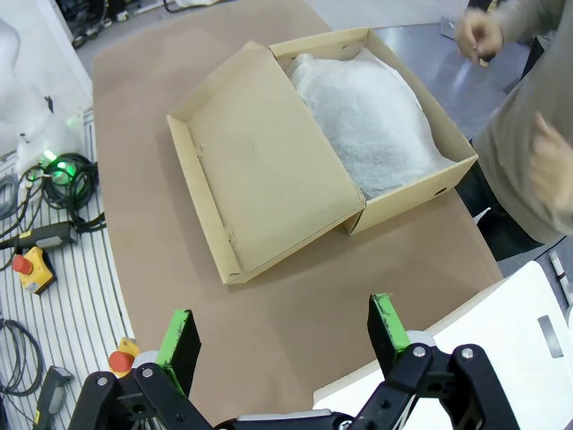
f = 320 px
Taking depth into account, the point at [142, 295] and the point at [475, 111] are 2172 millimeters apart.
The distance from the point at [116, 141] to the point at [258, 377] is 508 millimeters.
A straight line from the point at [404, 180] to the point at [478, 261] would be 198 millimeters long.
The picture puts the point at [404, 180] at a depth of 461 millimeters.
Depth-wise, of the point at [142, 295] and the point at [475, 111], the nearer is the point at [142, 295].
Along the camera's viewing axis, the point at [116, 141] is 575 millimeters out.
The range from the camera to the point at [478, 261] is 481 millimeters.
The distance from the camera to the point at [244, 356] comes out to 431 millimeters.
